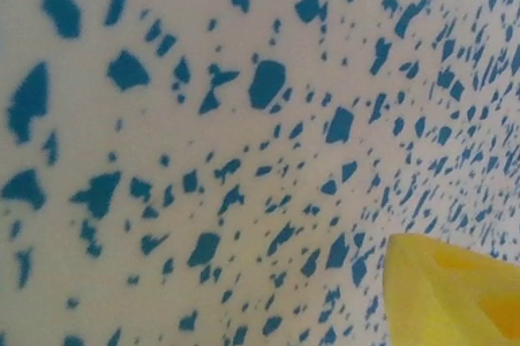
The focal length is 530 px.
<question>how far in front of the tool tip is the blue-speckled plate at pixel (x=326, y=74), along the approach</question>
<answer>0.013 m.</answer>
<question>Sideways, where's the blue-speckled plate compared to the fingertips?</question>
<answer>0.010 m to the right.</answer>
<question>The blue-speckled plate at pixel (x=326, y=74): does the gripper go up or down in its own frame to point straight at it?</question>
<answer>Up.</answer>
